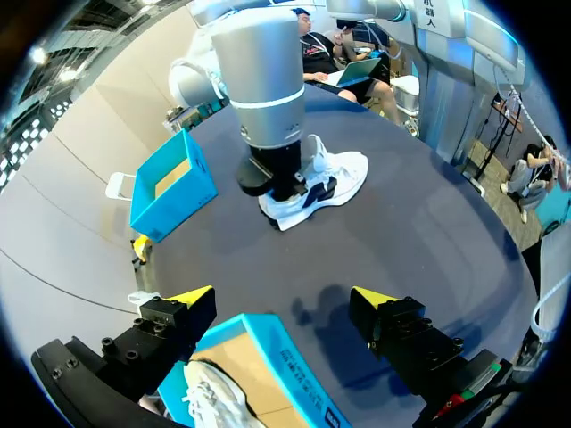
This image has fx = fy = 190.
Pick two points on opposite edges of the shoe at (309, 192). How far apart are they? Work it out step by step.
Actual size ≈ 23.2 cm
Opposite edges: (280, 229), (341, 153)
Size in pixels = √((341 - 280)² + (229 - 153)²) = 97 px
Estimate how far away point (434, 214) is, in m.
0.354
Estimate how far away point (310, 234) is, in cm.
43.1
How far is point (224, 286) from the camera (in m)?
0.433
